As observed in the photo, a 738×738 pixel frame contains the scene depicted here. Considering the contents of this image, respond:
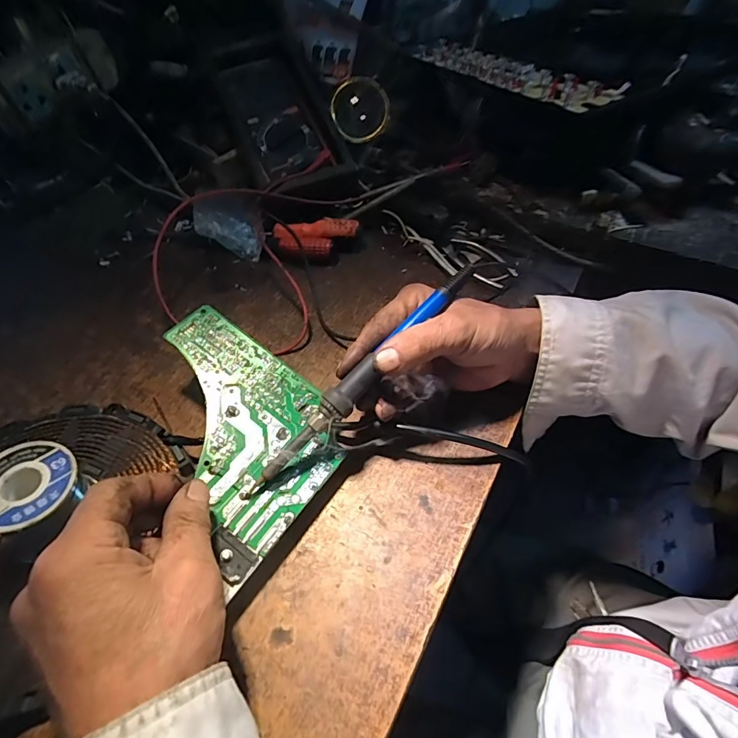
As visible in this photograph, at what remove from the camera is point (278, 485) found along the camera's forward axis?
284mm

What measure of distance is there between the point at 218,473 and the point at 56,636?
11.9cm

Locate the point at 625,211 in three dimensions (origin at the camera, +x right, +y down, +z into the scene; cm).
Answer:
(27.8, -17.1, 46.7)

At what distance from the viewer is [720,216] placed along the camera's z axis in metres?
0.463

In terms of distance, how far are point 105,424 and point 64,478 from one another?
0.084m

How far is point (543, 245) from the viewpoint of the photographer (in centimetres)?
47.1

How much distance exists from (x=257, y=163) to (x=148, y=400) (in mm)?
290

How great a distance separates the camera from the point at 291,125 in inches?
19.84

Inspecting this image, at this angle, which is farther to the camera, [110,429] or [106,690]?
[110,429]

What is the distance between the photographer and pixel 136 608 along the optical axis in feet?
0.589

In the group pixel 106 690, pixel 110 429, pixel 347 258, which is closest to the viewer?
pixel 106 690

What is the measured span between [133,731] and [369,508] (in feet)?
0.572

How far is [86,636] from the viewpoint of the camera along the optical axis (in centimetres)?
16.9

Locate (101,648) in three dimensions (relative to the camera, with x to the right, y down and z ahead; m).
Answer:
(-0.104, 0.109, 0.168)

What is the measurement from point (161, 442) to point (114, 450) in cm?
3.2

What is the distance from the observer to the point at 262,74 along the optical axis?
515 mm

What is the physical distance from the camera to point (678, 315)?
352 mm

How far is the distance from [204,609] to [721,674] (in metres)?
0.305

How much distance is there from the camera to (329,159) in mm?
487

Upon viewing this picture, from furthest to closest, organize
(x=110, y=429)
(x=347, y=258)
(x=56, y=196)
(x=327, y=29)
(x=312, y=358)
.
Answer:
1. (x=327, y=29)
2. (x=56, y=196)
3. (x=347, y=258)
4. (x=312, y=358)
5. (x=110, y=429)

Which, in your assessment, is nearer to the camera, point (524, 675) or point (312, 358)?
point (312, 358)

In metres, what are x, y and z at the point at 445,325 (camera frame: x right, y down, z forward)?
(0.052, -0.029, 0.290)

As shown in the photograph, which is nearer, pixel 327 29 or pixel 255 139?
pixel 255 139
